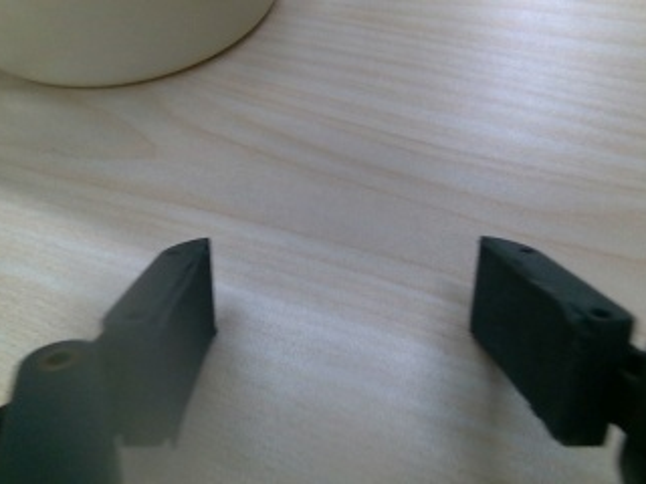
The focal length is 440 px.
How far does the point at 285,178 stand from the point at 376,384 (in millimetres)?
64

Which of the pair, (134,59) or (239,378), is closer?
(239,378)

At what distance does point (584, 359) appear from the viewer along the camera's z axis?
64 millimetres

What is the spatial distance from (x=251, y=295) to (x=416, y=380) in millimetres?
45

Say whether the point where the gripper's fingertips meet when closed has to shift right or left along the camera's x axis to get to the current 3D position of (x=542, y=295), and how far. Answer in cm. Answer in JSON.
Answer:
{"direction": "right", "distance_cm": 3.1}

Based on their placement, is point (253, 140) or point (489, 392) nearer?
point (489, 392)

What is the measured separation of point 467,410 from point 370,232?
0.050m

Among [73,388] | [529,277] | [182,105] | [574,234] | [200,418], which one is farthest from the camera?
[182,105]

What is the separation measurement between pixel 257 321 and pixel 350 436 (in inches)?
1.34

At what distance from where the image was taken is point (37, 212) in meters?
0.123

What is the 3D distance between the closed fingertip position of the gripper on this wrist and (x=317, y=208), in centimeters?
2.1

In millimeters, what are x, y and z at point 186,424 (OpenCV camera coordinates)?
(-30, 40, 95)

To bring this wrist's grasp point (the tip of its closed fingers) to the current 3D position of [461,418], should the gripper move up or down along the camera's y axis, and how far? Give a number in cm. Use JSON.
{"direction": "down", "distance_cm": 3.2}

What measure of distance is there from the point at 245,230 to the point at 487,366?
70mm

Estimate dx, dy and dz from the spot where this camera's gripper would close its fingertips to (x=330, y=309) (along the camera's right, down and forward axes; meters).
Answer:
(-0.002, 0.010, -0.003)

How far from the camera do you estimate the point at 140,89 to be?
149 millimetres

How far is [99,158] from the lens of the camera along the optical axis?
0.133 metres

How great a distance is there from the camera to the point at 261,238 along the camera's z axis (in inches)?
4.71

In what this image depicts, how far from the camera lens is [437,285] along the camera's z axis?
114 mm

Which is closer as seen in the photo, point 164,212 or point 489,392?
point 489,392

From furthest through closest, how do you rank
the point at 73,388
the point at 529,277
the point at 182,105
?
1. the point at 182,105
2. the point at 529,277
3. the point at 73,388

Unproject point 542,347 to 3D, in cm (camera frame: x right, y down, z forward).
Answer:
(3.5, 1.7, 7.2)

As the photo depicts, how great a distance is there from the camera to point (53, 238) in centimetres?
11.8

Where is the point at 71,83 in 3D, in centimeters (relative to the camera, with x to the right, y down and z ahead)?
(-8.6, -5.4, 14.6)

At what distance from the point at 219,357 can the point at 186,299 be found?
33 millimetres

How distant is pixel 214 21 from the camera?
146 millimetres

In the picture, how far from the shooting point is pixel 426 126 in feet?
0.466
